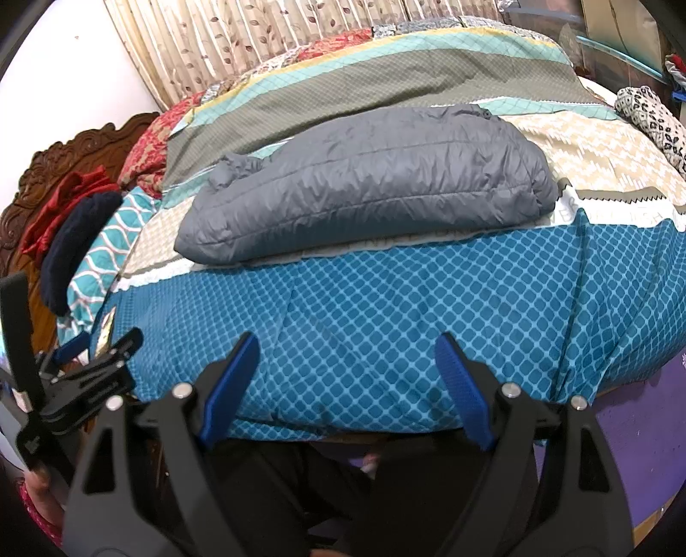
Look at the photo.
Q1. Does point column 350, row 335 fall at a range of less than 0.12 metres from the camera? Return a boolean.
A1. False

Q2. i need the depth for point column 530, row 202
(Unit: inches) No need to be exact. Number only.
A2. 8

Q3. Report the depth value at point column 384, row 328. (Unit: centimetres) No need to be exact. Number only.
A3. 21

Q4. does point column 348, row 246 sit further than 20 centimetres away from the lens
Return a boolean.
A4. True

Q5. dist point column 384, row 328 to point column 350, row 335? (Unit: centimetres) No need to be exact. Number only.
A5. 3

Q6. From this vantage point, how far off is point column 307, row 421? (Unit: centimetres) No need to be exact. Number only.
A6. 20

